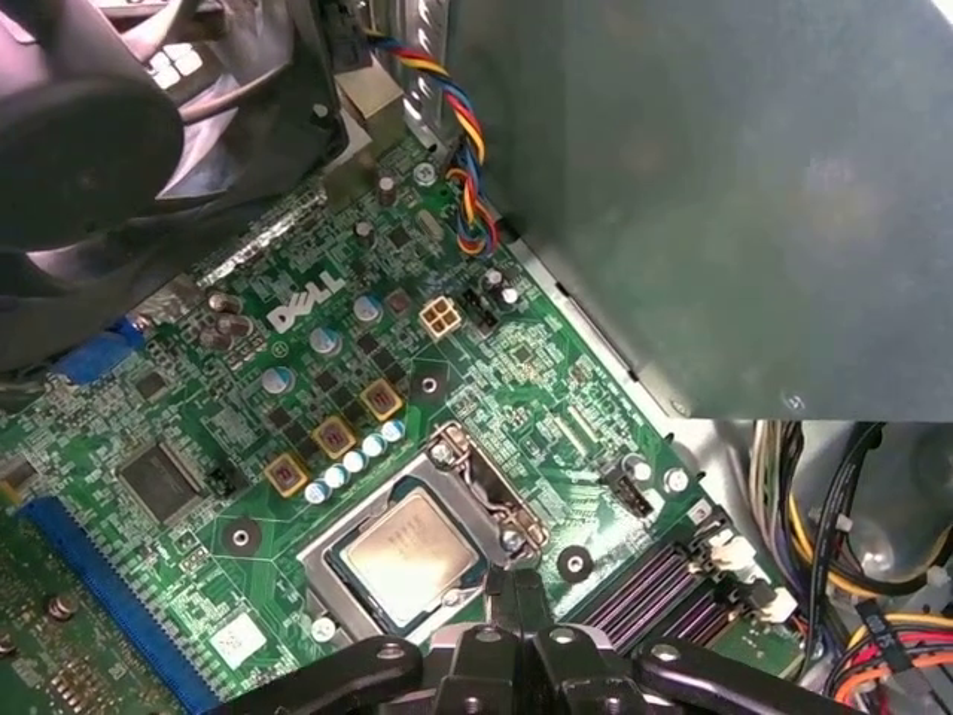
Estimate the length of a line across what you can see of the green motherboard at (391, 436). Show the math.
True span ~ 16.0 cm
Edge pixels: (157, 620), (556, 308)
Apparent span = sqrt((556 - 157)**2 + (620 - 308)**2) = 507 px
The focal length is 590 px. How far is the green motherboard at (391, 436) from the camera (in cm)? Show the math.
Distance from the camera = focal length * true span / apparent span = 590 * 16.0 / 507 = 18.6 cm
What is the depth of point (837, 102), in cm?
7.6
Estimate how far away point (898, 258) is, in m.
0.085
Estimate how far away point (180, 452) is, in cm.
18.4
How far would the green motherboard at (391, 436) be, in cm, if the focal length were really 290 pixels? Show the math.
Distance from the camera = focal length * true span / apparent span = 290 * 16.0 / 507 = 9.2 cm
